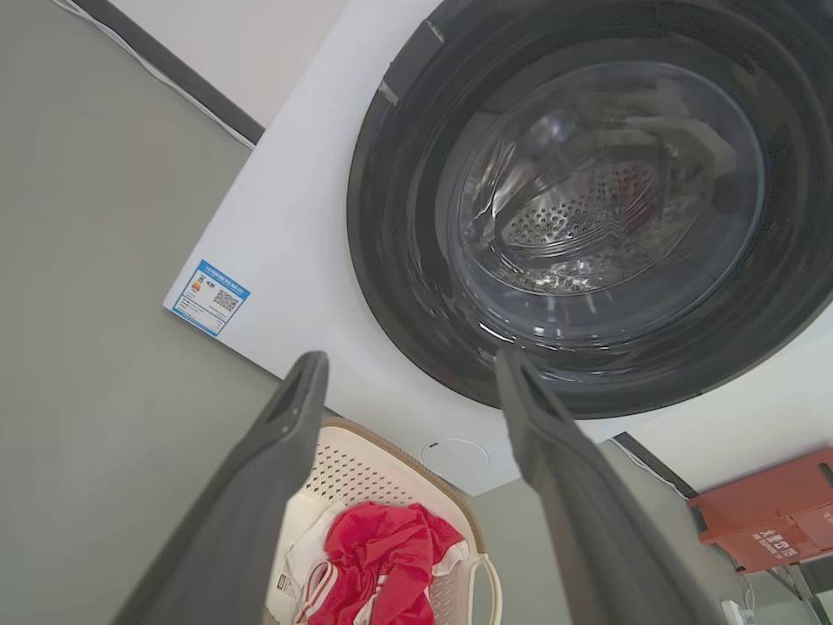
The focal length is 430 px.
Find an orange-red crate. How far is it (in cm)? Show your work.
Position in the image: (792, 508)
Edges: (776, 465), (807, 559)
Size in pixels = √((807 − 776)² + (559 − 465)²) = 99 px
Actual size ≈ 28.8 cm
Depth = focal length × actual size ÷ size in pixels = 430 × 28.8 ÷ 99 = 125.1 cm
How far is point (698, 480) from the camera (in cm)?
143.9
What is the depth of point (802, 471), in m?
1.275
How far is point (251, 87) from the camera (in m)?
0.921
